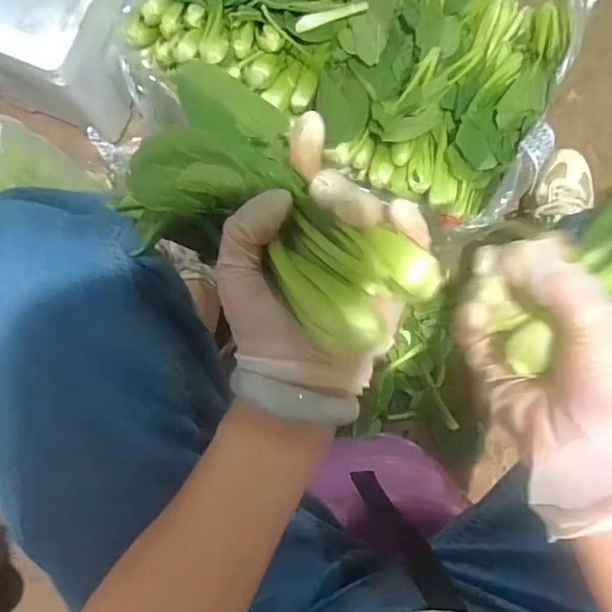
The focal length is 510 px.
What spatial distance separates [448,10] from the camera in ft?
2.068

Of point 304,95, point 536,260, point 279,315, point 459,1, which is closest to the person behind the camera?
point 536,260

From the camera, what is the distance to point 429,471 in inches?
24.22

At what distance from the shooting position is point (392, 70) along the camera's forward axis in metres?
0.622

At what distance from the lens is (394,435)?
0.702 meters

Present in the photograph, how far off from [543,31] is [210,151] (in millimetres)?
570

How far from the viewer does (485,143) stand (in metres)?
0.612

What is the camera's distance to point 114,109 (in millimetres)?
659

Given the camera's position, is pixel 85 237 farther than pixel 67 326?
Yes

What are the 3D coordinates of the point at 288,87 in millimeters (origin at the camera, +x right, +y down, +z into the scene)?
(-20, -242, 561)

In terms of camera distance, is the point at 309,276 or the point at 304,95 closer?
the point at 309,276

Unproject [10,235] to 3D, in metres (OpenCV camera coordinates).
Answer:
(-0.141, -0.034, 0.242)

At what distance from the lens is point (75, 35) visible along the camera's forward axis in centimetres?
53.5

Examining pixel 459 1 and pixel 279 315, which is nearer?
pixel 279 315

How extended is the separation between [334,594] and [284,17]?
57.3 cm

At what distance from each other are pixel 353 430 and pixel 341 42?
484 millimetres

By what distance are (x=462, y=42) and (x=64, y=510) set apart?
67.2 centimetres

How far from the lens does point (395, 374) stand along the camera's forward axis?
705 mm

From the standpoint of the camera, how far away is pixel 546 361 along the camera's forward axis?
0.236 m

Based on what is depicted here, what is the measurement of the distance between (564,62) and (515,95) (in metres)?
0.064

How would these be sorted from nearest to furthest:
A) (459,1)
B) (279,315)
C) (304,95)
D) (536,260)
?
(536,260) → (279,315) → (304,95) → (459,1)

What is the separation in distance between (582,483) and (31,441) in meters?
0.254

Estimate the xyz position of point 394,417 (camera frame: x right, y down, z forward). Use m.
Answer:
(0.120, 0.151, 0.686)
